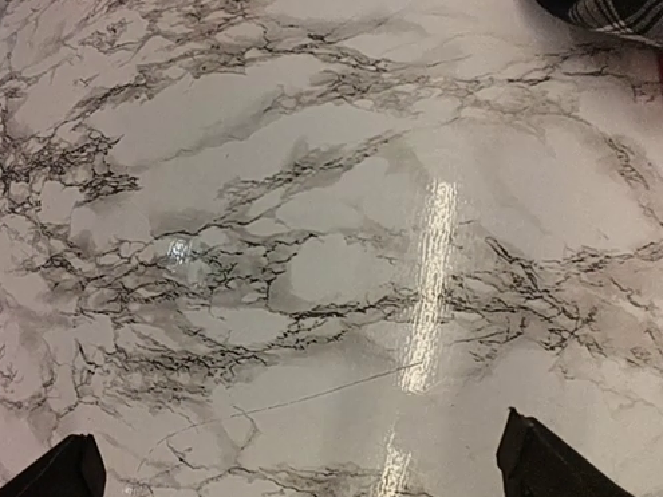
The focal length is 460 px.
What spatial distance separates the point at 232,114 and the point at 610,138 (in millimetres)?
263

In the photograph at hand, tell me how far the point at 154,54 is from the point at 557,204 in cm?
34.5

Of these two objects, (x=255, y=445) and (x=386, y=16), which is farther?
(x=386, y=16)

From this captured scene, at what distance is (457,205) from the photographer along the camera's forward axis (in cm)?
27.0

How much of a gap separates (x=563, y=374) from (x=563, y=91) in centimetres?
17.5

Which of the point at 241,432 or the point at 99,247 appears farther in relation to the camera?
the point at 99,247

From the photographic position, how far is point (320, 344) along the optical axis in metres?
0.273

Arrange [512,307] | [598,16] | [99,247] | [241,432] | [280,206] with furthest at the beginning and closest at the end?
[99,247], [280,206], [241,432], [512,307], [598,16]

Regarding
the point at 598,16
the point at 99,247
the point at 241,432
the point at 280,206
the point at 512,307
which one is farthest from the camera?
the point at 99,247

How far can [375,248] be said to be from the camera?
27.7 centimetres

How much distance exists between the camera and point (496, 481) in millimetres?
229

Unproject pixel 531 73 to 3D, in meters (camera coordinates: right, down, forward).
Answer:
(0.135, -0.114, 0.273)

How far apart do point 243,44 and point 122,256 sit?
0.192 metres

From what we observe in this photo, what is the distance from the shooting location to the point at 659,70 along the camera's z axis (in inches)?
9.77

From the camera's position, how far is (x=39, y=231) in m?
0.358

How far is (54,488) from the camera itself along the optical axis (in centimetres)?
6.9

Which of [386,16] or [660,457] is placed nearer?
[660,457]

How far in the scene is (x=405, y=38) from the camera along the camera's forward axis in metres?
0.303

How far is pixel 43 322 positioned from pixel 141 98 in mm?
211

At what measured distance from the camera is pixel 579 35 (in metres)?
0.269

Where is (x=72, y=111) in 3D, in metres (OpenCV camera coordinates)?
(-0.246, -0.131, 0.380)

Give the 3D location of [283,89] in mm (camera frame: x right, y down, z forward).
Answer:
(-34, -115, 319)
